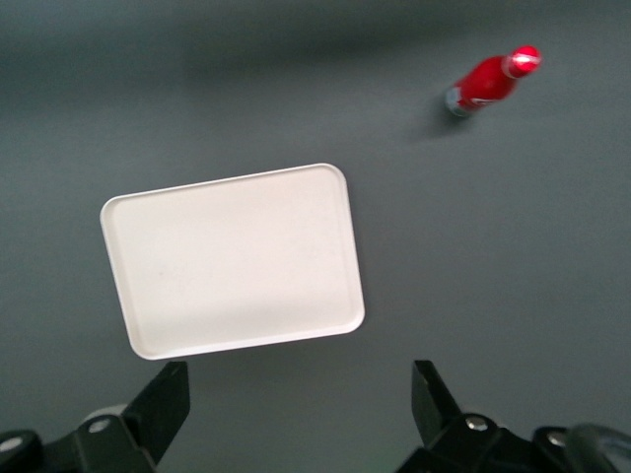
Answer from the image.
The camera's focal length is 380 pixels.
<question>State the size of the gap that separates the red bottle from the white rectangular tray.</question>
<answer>Approx. 17.8 centimetres</answer>
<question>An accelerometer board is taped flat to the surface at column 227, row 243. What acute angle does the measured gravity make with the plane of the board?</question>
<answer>Approx. 90 degrees</answer>
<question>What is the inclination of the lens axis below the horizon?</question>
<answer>Approx. 82 degrees</answer>
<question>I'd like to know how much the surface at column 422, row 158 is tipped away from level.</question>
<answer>Approx. 0 degrees</answer>
